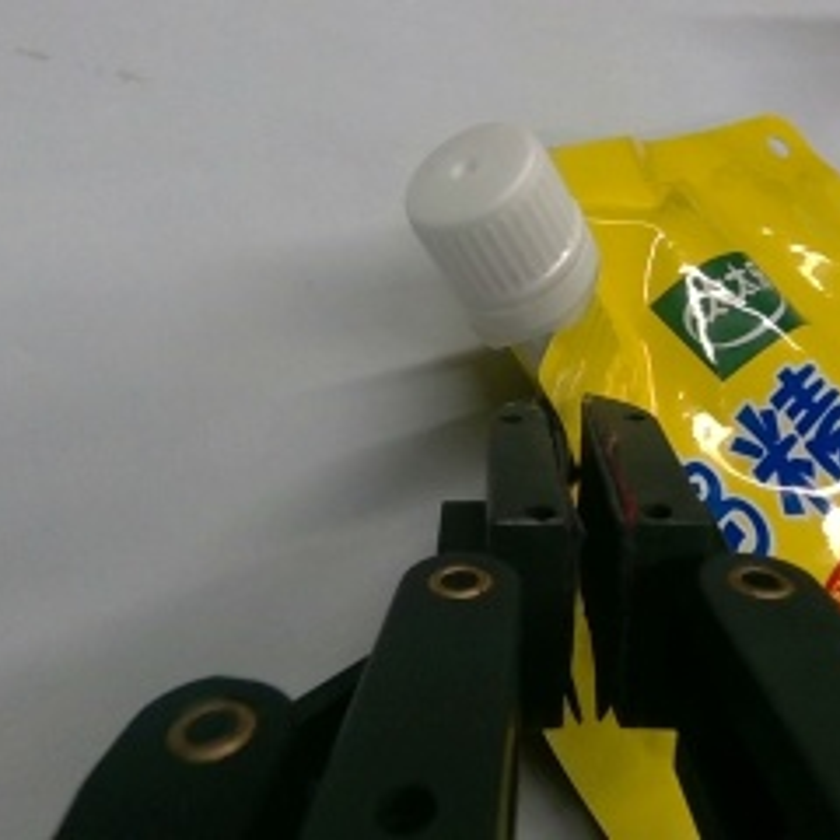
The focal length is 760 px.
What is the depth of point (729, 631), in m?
0.062
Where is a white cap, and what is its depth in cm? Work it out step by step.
Location: (502, 232)
Endpoints: (441, 275), (570, 191)
Apparent span = √((570 - 441)² + (275 - 191)²) = 154 px
Real span ≈ 1.9 cm
Depth = focal length · real span / apparent span = 760 · 1.9 / 154 = 9.4 cm
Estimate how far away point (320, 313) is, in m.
0.124
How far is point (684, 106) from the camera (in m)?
0.196
